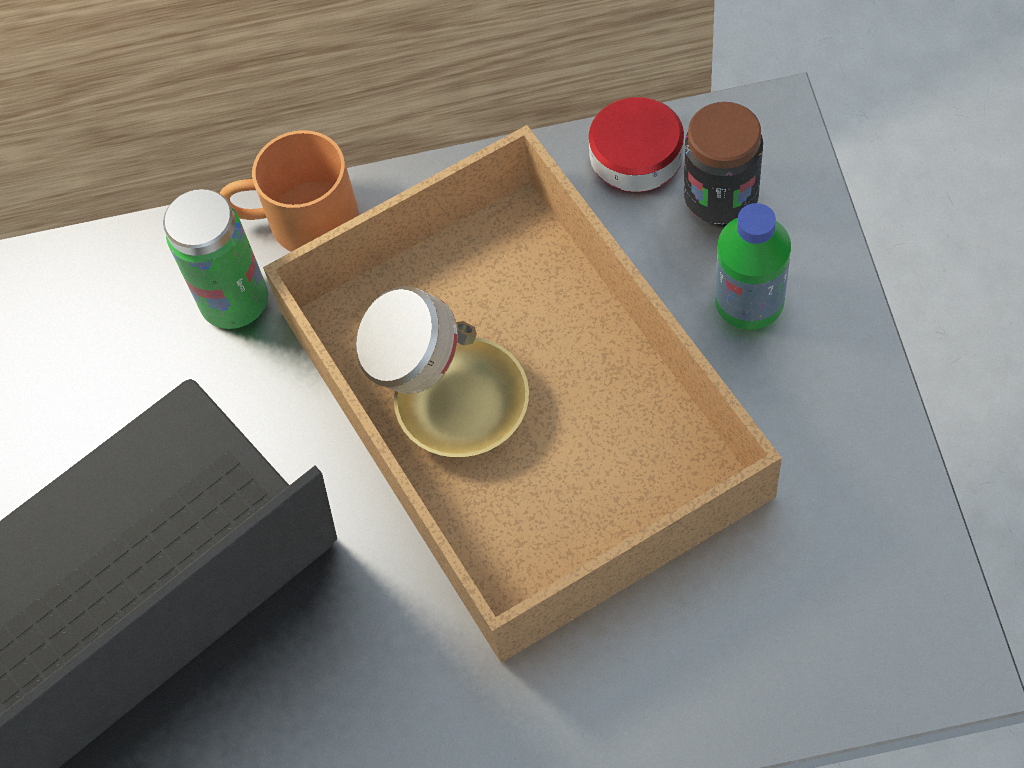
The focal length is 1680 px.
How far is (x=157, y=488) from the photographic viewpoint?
139.3cm

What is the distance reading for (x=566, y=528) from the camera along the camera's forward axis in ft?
4.453

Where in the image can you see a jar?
(215,258)

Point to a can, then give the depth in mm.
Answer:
[636, 144], 1488 mm

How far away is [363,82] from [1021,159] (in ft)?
3.184

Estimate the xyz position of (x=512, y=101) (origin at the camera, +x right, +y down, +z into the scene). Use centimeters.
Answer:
(0.1, -35.0, 208.2)

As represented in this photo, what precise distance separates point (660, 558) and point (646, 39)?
2.941 feet

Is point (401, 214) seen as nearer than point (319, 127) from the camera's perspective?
Yes

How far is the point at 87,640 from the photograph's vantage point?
4.379 feet

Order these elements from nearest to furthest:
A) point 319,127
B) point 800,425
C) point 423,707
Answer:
1. point 423,707
2. point 800,425
3. point 319,127

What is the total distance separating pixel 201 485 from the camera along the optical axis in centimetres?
139.2

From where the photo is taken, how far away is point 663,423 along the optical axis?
1.394 metres

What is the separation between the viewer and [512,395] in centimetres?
140.6

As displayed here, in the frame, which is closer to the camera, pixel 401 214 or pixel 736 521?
pixel 736 521

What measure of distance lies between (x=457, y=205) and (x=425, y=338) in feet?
0.587

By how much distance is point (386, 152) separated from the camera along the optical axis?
2.123 metres

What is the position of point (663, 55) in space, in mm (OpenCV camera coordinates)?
(186, -403, 2060)

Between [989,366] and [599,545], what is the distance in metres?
1.050

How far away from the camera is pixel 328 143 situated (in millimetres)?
1468
